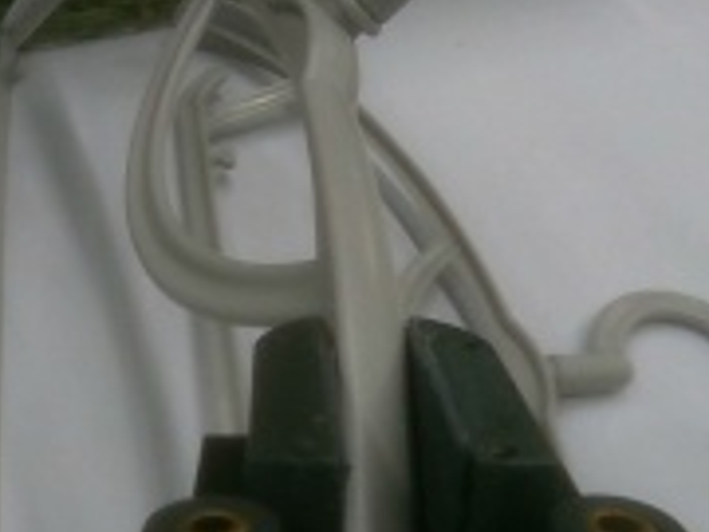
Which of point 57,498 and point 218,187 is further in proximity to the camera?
point 218,187

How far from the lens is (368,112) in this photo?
36.4 centimetres

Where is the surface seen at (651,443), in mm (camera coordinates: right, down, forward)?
(93, 56, 272)

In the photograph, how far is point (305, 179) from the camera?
0.341 metres

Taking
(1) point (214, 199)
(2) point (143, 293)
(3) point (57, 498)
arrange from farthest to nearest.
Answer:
1. (1) point (214, 199)
2. (2) point (143, 293)
3. (3) point (57, 498)

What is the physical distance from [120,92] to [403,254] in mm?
145

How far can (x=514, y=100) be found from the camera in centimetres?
39.3

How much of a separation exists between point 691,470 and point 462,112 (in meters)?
0.182

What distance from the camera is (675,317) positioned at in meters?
0.308

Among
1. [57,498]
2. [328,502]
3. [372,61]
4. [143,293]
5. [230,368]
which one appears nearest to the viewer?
[328,502]

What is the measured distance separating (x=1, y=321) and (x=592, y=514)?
24.6 cm

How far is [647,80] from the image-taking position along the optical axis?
0.415m

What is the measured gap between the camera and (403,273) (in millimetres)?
302

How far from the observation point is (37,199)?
317mm

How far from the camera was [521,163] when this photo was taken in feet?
1.188

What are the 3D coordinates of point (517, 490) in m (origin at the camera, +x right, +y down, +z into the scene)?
(0.014, 0.019, 0.073)

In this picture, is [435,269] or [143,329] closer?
[143,329]

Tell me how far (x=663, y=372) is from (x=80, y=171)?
8.86 inches

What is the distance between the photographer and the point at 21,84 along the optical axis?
1.192ft

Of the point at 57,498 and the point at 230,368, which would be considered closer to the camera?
the point at 57,498

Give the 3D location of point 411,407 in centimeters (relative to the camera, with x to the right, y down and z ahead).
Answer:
(0.6, 1.5, 9.1)

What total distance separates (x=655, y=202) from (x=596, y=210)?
26 mm
